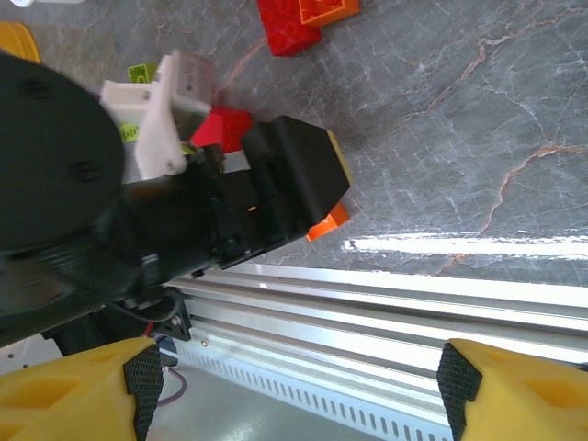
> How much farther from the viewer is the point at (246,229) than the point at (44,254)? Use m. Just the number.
0.081
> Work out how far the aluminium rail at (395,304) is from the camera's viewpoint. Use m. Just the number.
0.280
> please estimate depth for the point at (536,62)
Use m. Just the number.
0.182
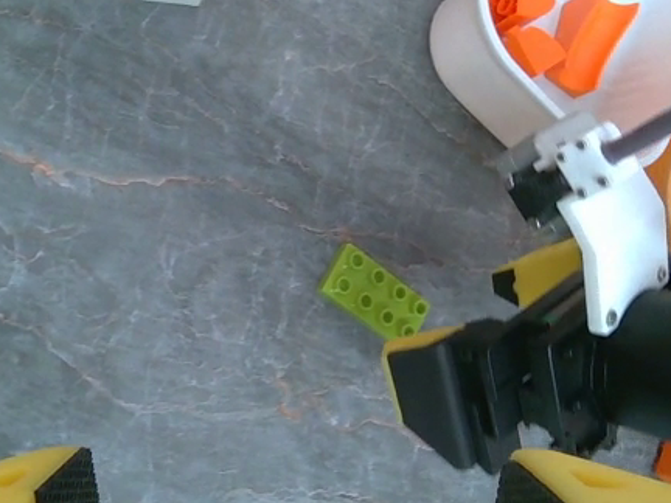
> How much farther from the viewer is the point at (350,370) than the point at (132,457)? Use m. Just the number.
0.060
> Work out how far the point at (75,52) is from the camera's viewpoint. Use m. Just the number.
0.288
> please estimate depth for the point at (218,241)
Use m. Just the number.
0.312
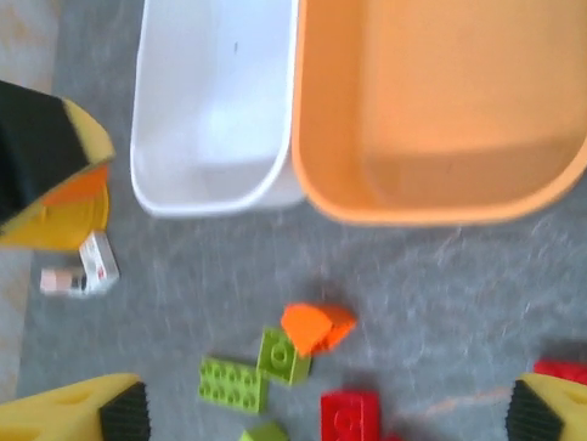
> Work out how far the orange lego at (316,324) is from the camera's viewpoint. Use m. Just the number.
0.299
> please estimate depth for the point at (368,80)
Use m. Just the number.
0.324
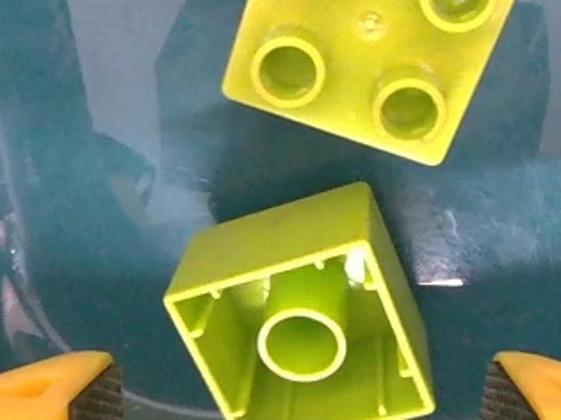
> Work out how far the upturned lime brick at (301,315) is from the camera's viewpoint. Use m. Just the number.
0.115
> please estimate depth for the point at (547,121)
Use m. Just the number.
0.109
